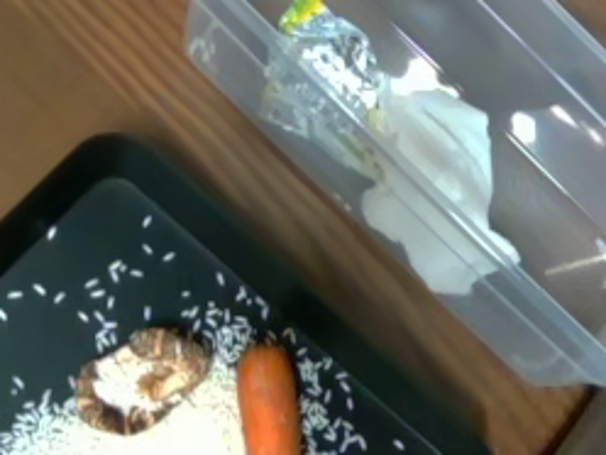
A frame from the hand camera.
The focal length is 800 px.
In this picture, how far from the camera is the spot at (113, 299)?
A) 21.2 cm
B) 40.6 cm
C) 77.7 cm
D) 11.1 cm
B
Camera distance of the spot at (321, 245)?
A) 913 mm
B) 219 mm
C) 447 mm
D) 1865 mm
C
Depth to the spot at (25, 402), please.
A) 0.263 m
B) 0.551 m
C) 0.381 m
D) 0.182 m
C
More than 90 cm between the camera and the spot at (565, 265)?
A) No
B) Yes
A
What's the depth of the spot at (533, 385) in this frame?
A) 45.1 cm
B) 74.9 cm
A
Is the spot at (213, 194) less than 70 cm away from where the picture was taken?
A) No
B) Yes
B
